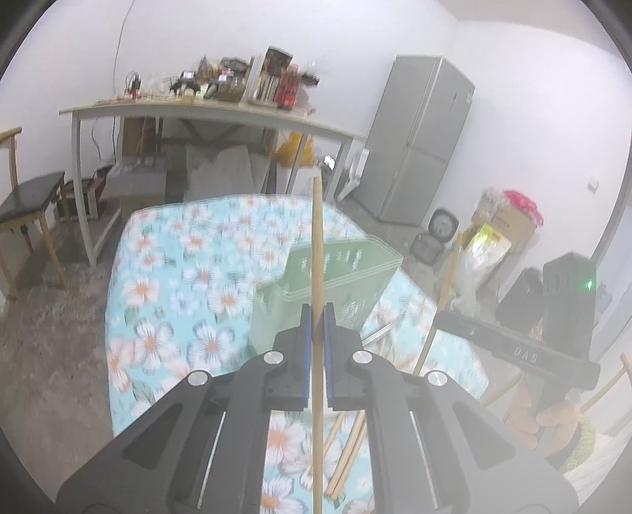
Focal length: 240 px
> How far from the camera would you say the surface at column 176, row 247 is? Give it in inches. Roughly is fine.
Approximately 16 inches.
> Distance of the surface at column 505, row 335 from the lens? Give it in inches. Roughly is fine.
Approximately 5 inches.
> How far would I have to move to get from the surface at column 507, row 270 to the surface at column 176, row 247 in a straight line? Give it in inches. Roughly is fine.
Approximately 89 inches.
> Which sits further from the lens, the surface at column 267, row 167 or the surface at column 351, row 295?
The surface at column 267, row 167.
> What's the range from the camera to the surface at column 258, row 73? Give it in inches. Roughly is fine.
Approximately 40 inches.
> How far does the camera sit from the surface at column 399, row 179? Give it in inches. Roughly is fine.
Approximately 78 inches.
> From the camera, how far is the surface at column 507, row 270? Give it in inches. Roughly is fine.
Approximately 63 inches.
